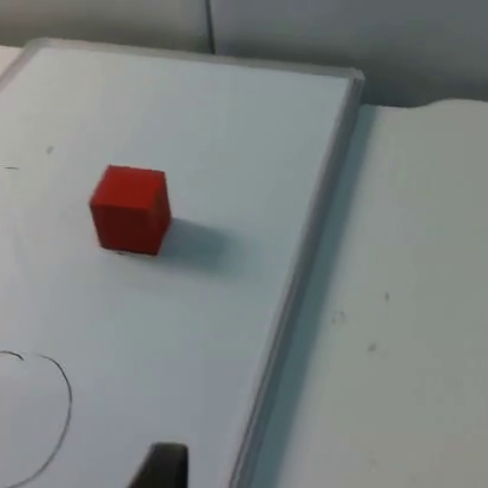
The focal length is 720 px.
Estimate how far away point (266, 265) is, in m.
0.58
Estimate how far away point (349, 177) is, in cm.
65.9
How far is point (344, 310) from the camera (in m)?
0.55
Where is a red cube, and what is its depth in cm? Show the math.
Position in the image: (130, 206)
Endpoints: (89, 204), (170, 214)
Size in pixels = sqrt((170 - 89)^2 + (214 - 204)^2) = 82 px
Physical size ≈ 7.0 cm
Depth = focal length * physical size / size in pixels = 720 * 7.0 / 82 = 61.5 cm
